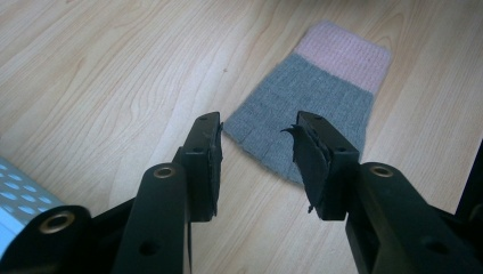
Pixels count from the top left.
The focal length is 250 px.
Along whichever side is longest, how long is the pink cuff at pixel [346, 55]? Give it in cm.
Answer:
9cm
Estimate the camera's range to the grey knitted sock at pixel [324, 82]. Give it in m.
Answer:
0.23m
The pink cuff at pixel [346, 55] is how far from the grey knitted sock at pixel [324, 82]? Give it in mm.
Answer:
41mm
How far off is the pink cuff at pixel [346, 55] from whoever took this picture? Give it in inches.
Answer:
10in
